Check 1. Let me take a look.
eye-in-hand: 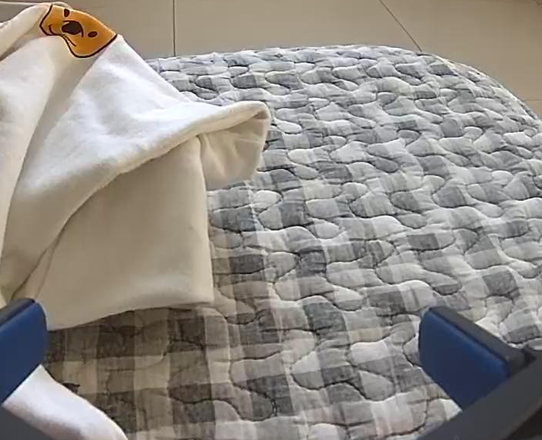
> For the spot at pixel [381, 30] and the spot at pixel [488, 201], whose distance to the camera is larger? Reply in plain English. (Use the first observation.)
The spot at pixel [381, 30], it's more distant.
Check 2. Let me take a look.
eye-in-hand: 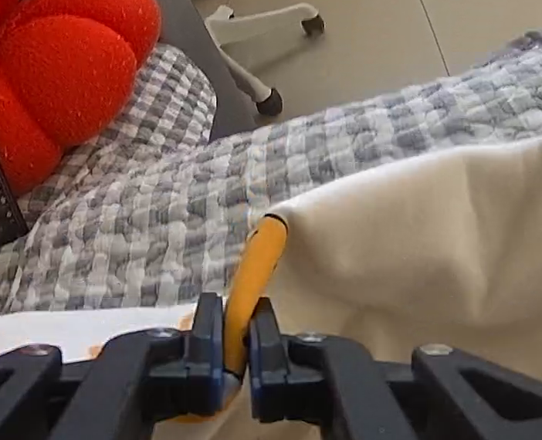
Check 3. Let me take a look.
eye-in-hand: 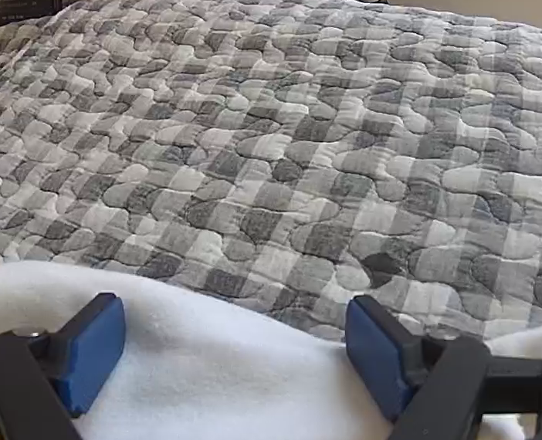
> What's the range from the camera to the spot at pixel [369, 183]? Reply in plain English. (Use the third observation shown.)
Approximately 24.8cm.
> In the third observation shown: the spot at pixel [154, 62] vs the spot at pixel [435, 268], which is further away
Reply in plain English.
The spot at pixel [154, 62] lies farther out.
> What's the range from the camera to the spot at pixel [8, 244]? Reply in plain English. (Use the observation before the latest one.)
49.3cm, roughly.
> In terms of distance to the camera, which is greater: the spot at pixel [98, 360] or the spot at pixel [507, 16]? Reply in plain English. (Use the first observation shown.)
The spot at pixel [507, 16] is further.
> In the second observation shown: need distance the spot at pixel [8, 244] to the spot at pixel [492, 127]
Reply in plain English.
I get 42.0cm.
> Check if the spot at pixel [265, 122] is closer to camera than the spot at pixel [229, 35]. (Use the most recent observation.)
Yes.
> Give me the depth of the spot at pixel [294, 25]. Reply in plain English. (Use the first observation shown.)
Depth: 143.4cm.
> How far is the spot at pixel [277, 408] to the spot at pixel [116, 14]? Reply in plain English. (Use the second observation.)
Approximately 54.2cm.
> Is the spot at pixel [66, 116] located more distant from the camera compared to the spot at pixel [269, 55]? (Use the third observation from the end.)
No.
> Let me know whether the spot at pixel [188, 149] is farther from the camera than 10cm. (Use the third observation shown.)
Yes.
